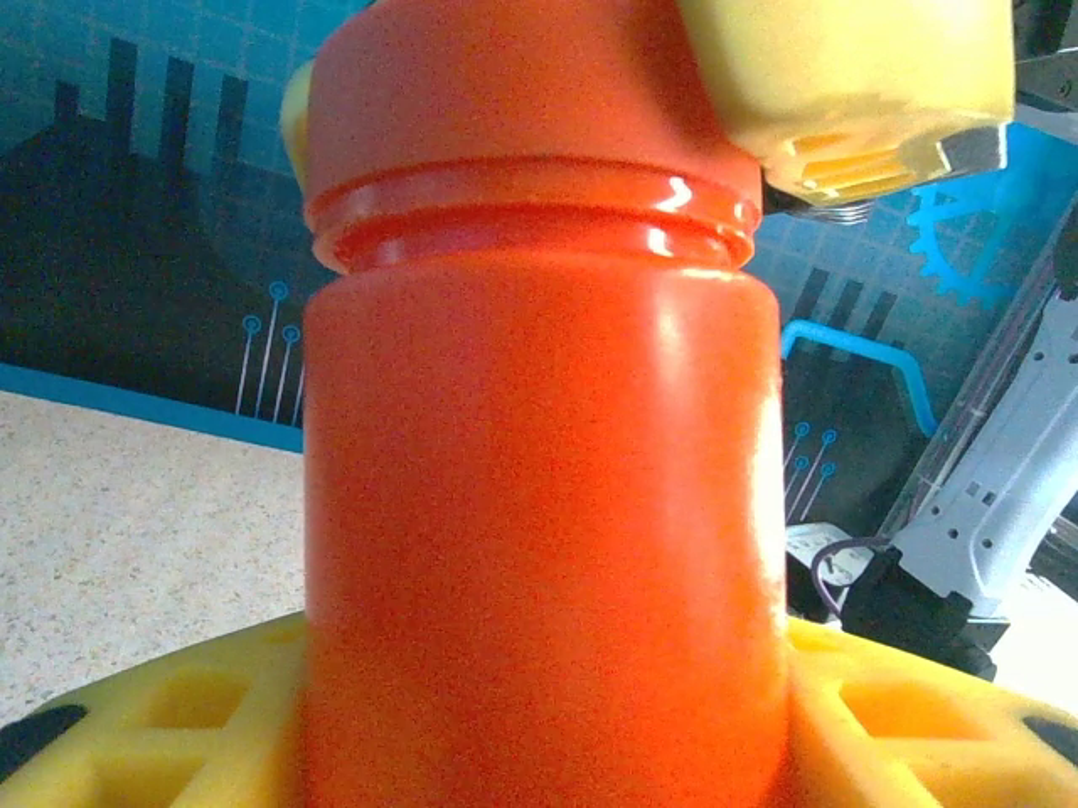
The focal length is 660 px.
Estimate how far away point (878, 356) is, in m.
0.72
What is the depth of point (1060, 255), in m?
0.39
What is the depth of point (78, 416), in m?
0.55
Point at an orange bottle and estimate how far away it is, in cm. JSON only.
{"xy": [544, 463], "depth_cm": 5.5}
